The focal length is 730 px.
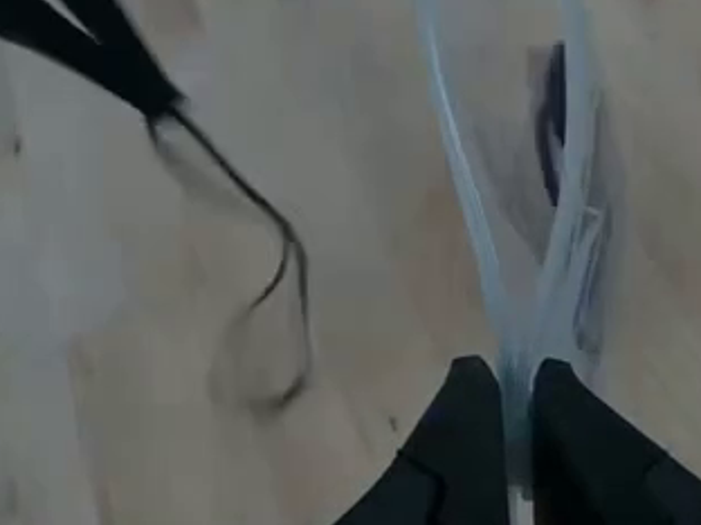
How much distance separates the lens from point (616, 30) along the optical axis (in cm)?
28.2

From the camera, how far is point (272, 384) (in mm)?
308

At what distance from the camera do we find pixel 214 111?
14.65 inches

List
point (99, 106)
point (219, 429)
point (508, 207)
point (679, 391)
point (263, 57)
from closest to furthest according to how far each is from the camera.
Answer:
point (679, 391), point (508, 207), point (219, 429), point (263, 57), point (99, 106)

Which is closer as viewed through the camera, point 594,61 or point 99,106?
point 594,61

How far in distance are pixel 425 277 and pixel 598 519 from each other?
0.754ft

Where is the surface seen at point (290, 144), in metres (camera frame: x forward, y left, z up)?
(0.342, 0.026, 0.054)

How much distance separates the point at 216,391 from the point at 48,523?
4.05 inches

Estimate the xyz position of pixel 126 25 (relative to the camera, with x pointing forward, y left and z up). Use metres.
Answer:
(0.205, 0.060, 0.064)

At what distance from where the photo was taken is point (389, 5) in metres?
0.340

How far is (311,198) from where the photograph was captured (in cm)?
32.8

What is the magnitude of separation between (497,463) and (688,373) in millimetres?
190

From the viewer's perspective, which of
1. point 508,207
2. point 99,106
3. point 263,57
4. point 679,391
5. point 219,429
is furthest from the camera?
point 99,106

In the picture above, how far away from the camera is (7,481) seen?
0.362 metres

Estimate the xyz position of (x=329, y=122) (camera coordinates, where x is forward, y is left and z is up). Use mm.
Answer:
(336, 9, 64)

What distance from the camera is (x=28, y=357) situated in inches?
14.98

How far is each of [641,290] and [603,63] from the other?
9.5 cm

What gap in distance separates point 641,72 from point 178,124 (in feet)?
0.743

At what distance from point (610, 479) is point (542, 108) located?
0.242 m

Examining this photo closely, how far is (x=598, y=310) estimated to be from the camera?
9.95 inches

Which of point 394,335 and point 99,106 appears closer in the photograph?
point 394,335

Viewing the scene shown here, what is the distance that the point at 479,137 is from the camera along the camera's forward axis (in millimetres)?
297

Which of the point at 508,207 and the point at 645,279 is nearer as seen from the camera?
the point at 645,279
